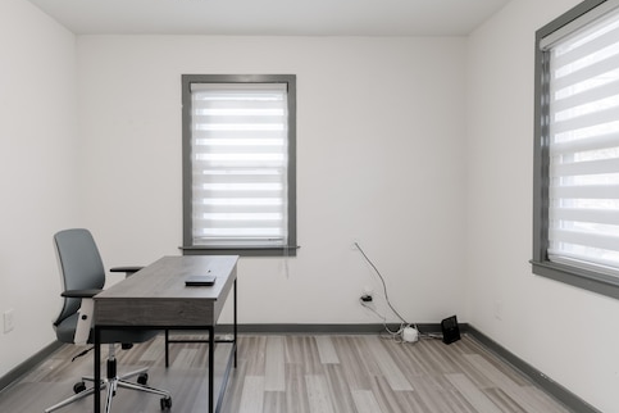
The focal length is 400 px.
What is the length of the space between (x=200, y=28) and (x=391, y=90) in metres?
1.83

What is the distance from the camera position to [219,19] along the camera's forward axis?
322 cm

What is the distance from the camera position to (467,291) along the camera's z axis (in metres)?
3.87

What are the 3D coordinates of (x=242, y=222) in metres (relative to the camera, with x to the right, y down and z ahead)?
(-0.63, 0.15, 3.69)

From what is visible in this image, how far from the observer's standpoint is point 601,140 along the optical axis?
238cm

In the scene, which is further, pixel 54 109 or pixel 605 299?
pixel 54 109

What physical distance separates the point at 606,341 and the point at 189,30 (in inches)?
146

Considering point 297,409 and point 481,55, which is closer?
point 297,409

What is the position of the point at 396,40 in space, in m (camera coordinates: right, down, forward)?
(0.80, -1.55, 3.74)

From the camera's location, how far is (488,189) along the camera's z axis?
3.50 meters

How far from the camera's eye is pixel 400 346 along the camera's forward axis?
139 inches

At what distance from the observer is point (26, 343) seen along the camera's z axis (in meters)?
2.78

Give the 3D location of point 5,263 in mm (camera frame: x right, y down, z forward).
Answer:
(-2074, 389, 2556)

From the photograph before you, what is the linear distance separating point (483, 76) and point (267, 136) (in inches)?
77.1

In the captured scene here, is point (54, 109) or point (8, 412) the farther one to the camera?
point (54, 109)

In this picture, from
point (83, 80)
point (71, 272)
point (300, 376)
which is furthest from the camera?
point (83, 80)

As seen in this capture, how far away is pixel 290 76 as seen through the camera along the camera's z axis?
3.62 m

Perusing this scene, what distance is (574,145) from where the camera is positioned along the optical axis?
2575 mm

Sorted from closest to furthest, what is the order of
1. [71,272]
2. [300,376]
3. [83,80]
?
[71,272]
[300,376]
[83,80]

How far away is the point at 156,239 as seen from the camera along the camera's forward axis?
11.8 ft

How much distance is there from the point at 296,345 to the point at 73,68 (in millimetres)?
3195

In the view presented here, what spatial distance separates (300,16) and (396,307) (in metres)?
2.71

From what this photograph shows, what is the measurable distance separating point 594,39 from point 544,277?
150cm
